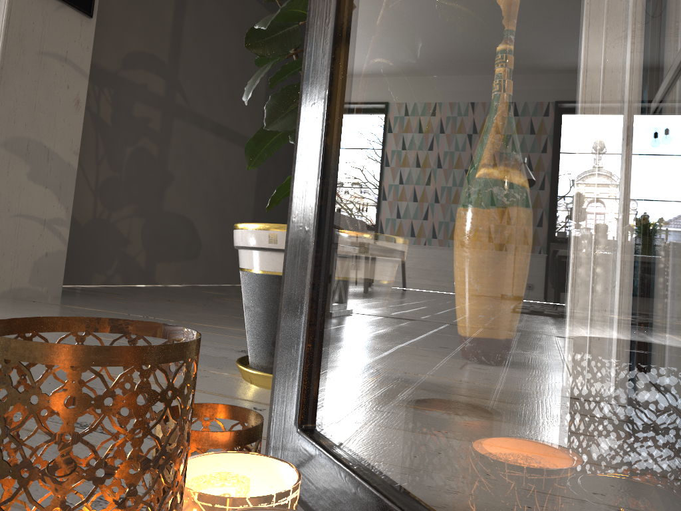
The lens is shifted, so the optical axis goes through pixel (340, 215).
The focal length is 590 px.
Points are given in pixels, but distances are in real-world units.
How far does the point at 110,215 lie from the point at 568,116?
3.30m

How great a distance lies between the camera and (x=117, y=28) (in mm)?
3268

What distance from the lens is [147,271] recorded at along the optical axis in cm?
363

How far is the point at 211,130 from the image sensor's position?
4202 millimetres

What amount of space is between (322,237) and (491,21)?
0.27m

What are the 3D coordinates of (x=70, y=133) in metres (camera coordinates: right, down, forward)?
(-1.12, -0.34, 2.44)

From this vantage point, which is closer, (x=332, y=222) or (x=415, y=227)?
(x=415, y=227)

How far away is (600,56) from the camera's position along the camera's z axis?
11.6 inches

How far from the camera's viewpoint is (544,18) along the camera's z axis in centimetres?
33

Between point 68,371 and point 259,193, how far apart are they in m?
4.70

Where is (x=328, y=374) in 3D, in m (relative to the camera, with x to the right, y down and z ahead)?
(-0.01, 0.14, 0.53)

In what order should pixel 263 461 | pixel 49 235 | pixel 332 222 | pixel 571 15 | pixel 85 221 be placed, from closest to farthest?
1. pixel 571 15
2. pixel 263 461
3. pixel 332 222
4. pixel 49 235
5. pixel 85 221

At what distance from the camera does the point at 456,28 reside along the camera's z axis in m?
0.41

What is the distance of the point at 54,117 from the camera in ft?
7.73

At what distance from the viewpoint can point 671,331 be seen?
0.80 ft

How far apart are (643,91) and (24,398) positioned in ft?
1.02

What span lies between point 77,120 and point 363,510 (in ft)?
7.88

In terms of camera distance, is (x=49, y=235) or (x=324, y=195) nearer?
(x=324, y=195)

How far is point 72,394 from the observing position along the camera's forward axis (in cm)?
26

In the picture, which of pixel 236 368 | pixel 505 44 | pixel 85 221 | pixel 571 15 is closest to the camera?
pixel 571 15

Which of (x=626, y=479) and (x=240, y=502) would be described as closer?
(x=626, y=479)

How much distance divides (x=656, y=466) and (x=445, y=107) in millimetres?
254

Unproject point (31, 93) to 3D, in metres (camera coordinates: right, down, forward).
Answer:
(-1.18, -0.46, 2.25)
